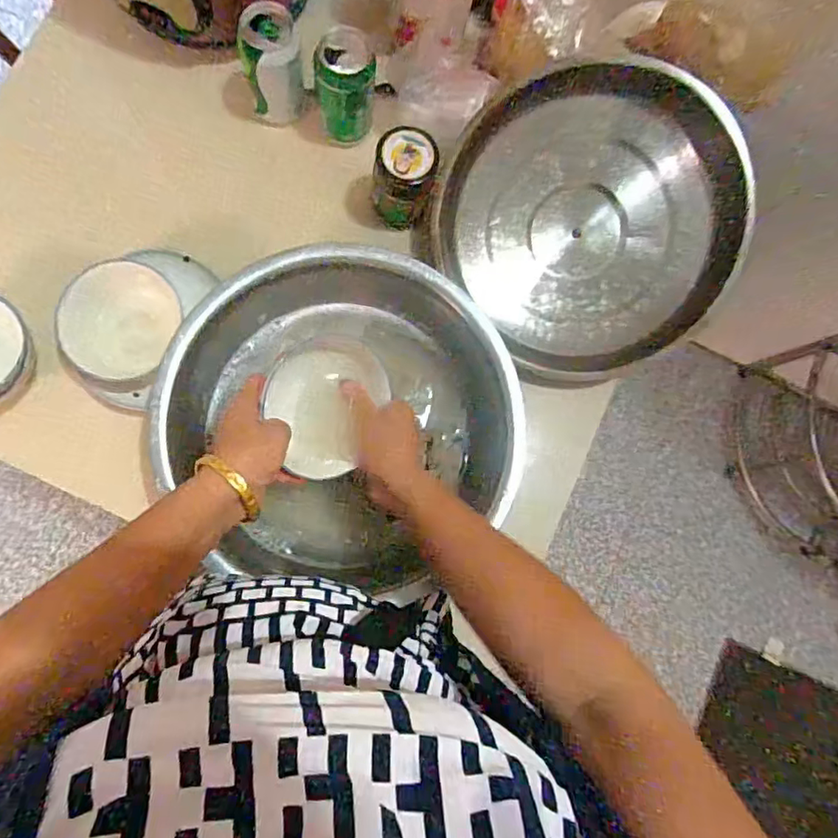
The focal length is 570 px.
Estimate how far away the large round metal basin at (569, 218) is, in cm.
64.2
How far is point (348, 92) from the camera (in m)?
0.593
